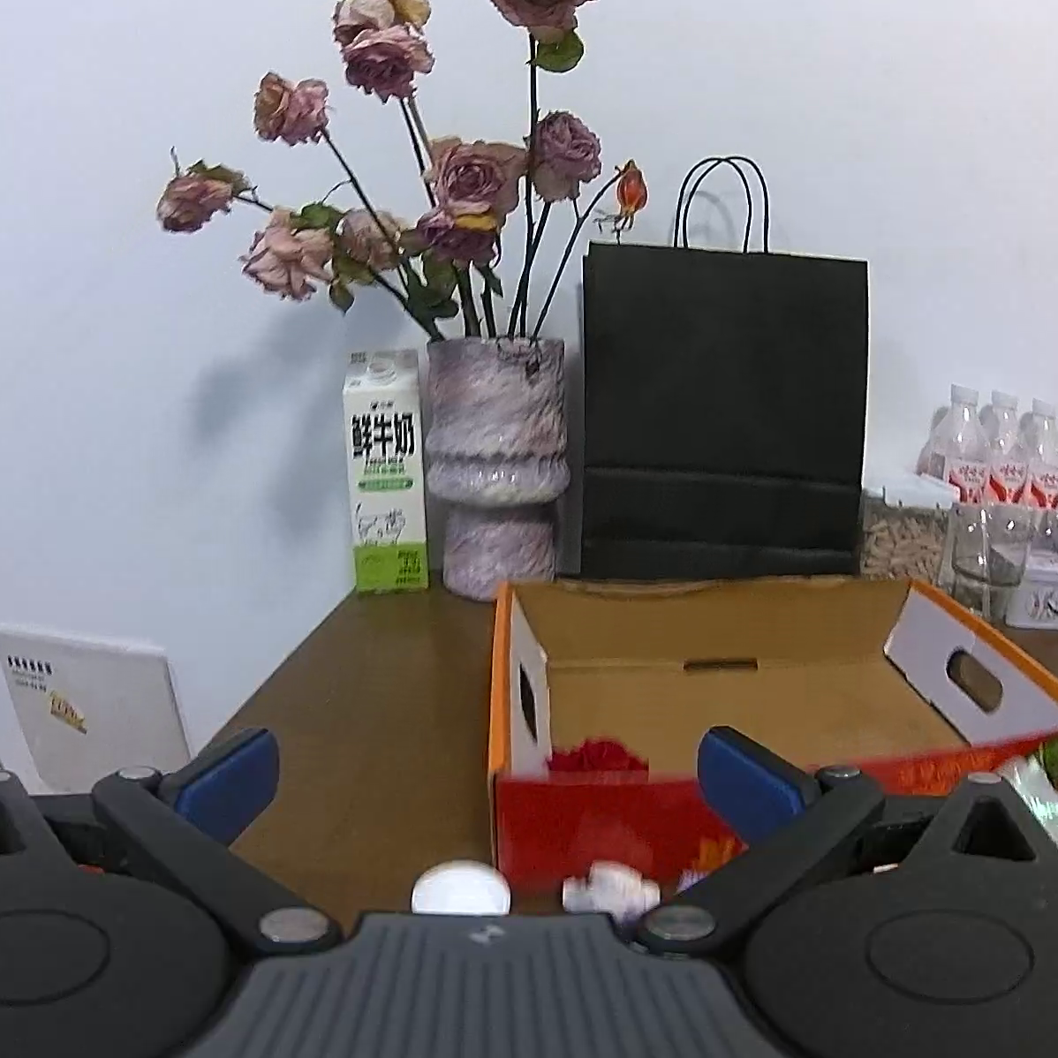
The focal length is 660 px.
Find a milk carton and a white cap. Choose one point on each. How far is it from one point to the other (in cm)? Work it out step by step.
Milk carton: pixel (384, 466), depth ≈ 61.4 cm
White cap: pixel (462, 885), depth ≈ 26.1 cm
Gap in the image plane ≈ 24.9 cm
Depth gap = 61.4 − 26.1 = 35.3 cm
Total distance = √(gap in the image plane² + depth gap²) = √(24.9² + 35.3²) = 43.2 cm
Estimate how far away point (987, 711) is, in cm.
33.0
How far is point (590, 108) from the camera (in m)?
0.551
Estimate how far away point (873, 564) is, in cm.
54.8
